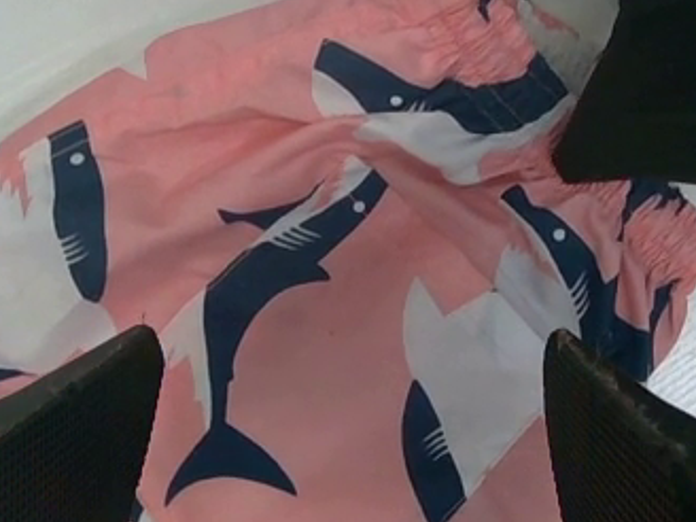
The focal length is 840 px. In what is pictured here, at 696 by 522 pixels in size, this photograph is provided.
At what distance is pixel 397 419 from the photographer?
27.0cm

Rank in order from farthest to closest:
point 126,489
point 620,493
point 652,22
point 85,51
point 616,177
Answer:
point 85,51 > point 616,177 > point 652,22 > point 126,489 > point 620,493

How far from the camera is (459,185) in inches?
10.86

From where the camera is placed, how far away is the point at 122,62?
11.77 inches

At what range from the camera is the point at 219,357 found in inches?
10.36

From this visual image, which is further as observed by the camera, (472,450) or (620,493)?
(472,450)

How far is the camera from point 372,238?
275 millimetres

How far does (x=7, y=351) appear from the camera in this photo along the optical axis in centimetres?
27.3

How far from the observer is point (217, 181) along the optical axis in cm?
26.6

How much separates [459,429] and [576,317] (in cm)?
5.5

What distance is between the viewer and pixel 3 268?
0.271 meters

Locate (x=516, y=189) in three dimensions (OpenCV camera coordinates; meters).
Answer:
(0.057, -0.024, 0.279)

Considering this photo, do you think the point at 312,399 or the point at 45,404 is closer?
the point at 45,404

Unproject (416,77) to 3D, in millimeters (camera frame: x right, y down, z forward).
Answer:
(22, -59, 267)

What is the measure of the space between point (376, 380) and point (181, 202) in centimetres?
8.5

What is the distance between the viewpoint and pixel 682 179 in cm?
24.3

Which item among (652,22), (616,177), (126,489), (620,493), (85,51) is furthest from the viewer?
(85,51)

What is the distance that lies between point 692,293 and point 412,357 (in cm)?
12.7

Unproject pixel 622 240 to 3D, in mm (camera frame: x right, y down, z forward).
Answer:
(97, -7, 290)

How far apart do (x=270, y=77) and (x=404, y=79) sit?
0.043 m

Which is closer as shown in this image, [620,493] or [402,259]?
[620,493]

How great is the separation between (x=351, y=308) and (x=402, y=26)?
93 millimetres
